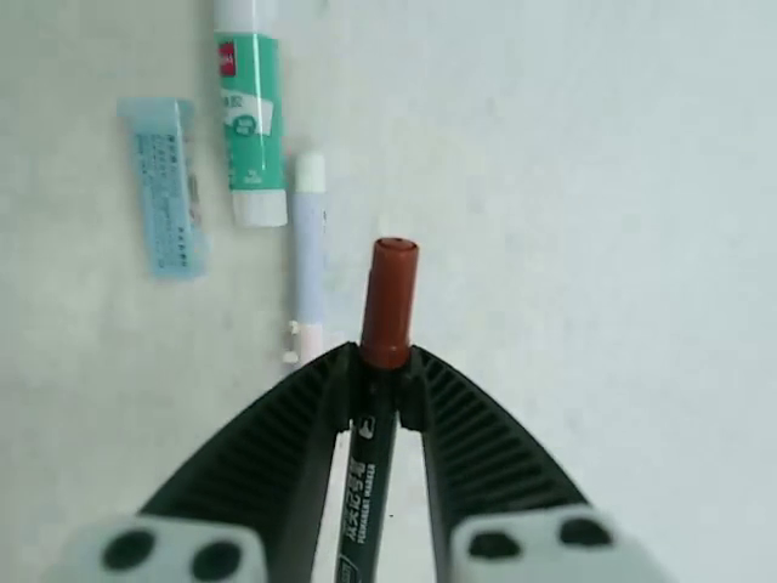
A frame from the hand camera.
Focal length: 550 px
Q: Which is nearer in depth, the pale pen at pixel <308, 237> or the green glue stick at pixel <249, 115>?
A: green glue stick
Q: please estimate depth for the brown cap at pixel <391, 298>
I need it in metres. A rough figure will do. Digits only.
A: 0.13
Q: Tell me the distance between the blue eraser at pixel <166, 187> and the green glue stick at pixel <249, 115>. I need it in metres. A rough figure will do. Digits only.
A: 0.05
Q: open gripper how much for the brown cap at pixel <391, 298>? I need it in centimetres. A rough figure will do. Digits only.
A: 1
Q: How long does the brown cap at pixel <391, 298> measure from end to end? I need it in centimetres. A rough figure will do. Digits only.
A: 3
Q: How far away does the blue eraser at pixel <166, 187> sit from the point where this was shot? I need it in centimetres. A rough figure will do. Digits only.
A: 22
